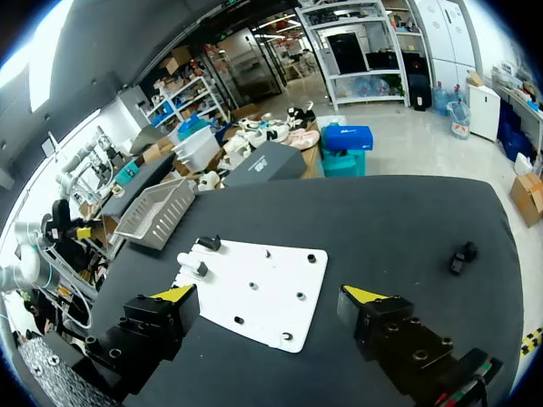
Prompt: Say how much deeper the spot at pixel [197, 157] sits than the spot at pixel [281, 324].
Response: 1.50 m

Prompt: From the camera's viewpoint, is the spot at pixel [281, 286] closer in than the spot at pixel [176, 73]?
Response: yes

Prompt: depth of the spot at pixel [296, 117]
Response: 1.21 m

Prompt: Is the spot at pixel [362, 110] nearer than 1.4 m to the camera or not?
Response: no

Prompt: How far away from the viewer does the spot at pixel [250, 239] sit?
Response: 0.37 m

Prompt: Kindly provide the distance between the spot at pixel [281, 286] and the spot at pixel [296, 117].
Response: 1.20 m

